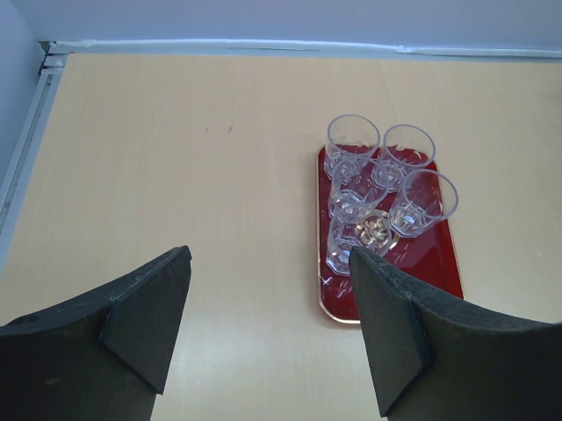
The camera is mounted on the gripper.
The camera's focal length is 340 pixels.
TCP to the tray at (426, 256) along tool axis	13.8 cm
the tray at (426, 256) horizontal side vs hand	right
